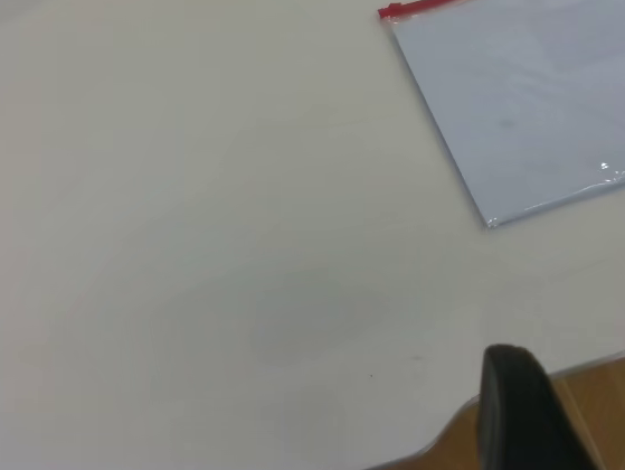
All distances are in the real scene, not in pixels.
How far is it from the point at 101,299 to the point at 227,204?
0.120m

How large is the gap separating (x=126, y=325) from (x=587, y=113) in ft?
1.294

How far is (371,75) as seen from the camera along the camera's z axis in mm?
588

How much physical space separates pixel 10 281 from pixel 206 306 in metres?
0.156

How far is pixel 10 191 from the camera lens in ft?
1.891

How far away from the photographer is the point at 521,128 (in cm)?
54.8

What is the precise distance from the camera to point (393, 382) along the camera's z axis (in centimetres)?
47.3

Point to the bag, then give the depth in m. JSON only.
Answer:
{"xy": [552, 94], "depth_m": 0.558}

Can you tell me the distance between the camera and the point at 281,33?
62.0 cm

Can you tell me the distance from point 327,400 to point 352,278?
0.303ft

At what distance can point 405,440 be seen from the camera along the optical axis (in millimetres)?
456

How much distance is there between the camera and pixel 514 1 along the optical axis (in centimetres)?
60.1

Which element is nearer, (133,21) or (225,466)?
(225,466)

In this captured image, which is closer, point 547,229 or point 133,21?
point 547,229

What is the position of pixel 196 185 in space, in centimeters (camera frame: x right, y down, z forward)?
(-9.4, -4.0, 56.0)

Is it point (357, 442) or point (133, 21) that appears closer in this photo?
point (357, 442)

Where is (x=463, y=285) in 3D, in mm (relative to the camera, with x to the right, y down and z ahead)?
(111, 37, 499)

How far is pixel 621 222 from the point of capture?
50.7cm
